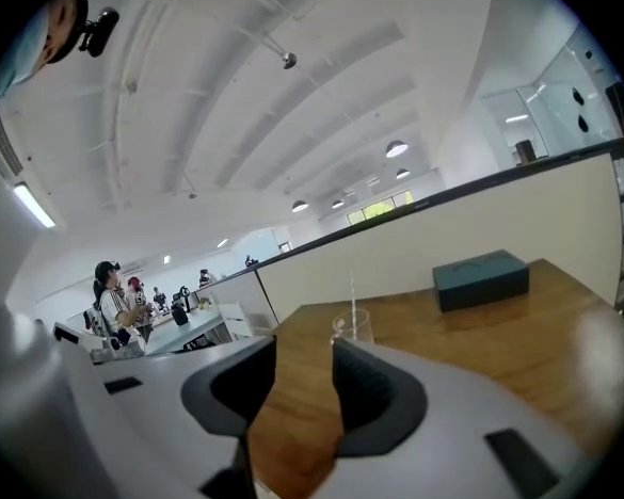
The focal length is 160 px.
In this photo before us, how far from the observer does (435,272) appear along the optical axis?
1.380 ft

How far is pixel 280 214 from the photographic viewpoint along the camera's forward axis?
5.33m

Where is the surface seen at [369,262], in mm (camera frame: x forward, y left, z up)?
(569, -210, -48)

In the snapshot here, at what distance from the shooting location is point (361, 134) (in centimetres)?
387.8

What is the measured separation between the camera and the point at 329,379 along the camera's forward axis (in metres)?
0.29

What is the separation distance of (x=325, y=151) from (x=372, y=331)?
16.188 ft

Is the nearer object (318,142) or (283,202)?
(318,142)

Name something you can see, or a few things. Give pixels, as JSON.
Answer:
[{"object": "cup", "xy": [352, 327]}]

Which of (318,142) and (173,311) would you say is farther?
(318,142)

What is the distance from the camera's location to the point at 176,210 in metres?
3.33

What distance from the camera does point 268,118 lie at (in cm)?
276.8

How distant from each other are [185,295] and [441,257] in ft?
9.48

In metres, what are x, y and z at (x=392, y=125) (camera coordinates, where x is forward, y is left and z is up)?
(3.657, -2.254, 3.479)

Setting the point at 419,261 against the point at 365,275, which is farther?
the point at 365,275

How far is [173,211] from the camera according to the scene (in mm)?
3277

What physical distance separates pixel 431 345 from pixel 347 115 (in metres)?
4.47

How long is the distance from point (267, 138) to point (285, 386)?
165.04 inches

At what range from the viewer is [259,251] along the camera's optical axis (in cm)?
536.4
